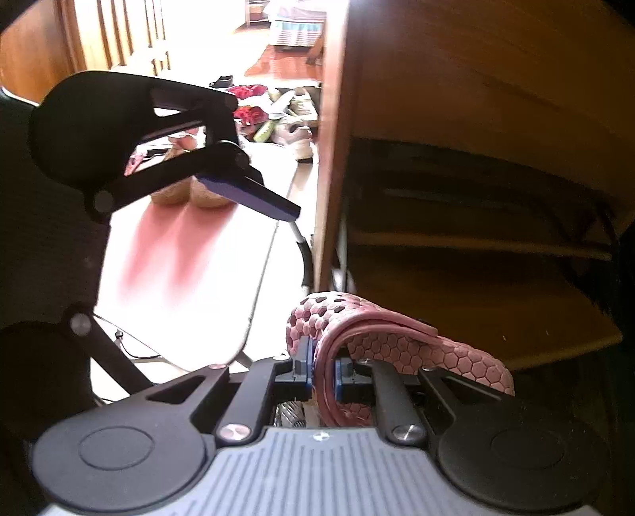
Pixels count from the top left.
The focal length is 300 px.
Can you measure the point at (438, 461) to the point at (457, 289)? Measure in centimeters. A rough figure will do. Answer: About 45 cm
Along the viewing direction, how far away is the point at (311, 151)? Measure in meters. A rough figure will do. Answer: About 0.86 m
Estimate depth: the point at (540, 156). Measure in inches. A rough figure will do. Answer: About 10 in
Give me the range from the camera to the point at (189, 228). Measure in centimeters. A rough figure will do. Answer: About 36 cm
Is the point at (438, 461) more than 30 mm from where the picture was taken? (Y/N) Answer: Y
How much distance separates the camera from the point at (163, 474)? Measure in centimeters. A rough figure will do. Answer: About 4 cm
